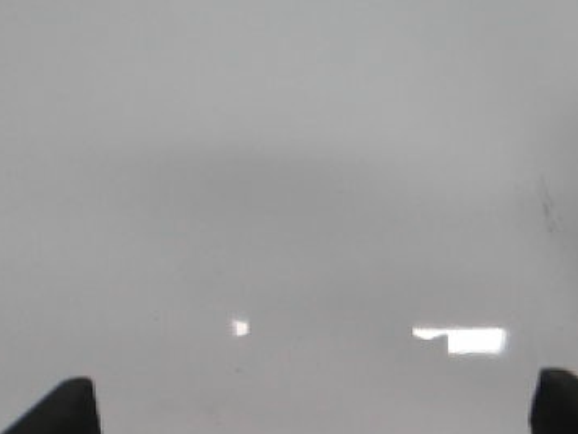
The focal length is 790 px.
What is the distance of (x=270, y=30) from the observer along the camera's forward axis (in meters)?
0.322

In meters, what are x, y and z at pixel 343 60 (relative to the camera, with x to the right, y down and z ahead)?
(0.022, -0.063, 0.319)

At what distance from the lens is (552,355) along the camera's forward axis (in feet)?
1.010

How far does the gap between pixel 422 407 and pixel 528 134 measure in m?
0.116

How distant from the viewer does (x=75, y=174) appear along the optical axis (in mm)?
323

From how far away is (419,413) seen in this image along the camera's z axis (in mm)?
309

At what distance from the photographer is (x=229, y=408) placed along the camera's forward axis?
1.028 feet

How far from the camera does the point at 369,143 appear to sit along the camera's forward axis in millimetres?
317

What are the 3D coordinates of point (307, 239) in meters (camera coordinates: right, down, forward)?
(0.007, 0.009, 0.316)

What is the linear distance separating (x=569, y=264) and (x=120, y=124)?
187 millimetres

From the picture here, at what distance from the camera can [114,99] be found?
324mm

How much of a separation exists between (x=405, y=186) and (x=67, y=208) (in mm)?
135

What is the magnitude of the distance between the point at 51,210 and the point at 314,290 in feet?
0.359

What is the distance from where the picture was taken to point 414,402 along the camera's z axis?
30.9 cm

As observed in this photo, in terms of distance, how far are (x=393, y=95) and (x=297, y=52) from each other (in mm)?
42

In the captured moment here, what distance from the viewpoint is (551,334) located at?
0.308m

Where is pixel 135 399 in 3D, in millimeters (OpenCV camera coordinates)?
(-60, 71, 315)

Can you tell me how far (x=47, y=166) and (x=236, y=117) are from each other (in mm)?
78
